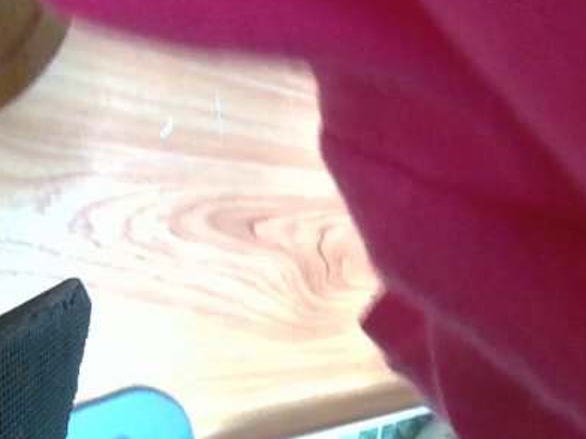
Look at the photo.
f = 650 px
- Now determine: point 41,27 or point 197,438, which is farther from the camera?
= point 197,438
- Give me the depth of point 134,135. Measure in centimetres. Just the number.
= 22.8
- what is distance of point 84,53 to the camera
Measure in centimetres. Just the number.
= 21.1
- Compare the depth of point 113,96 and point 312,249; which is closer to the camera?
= point 113,96
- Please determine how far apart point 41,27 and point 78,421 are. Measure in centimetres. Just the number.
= 14.0
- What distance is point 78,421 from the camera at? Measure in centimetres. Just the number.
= 23.8
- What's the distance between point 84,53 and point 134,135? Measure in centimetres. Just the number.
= 3.3
